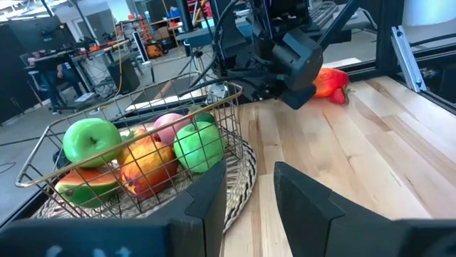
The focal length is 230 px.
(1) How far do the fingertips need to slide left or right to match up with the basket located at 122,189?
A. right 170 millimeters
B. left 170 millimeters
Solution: B
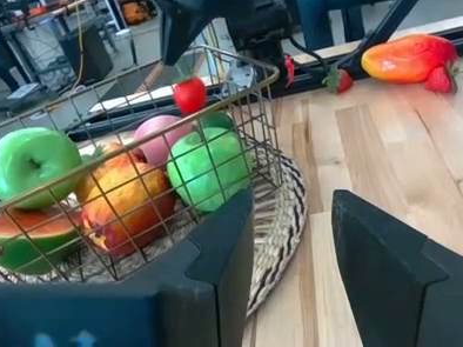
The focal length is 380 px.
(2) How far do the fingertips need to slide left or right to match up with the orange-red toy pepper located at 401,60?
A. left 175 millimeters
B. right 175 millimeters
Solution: B
